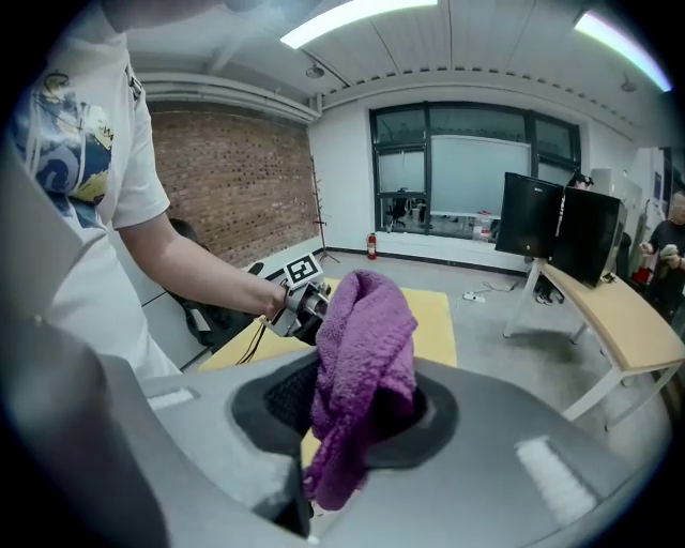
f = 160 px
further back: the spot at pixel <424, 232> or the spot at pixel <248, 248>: The spot at pixel <424, 232>.
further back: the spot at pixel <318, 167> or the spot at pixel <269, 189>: The spot at pixel <318, 167>.
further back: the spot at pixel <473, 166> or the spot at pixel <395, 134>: The spot at pixel <395, 134>.
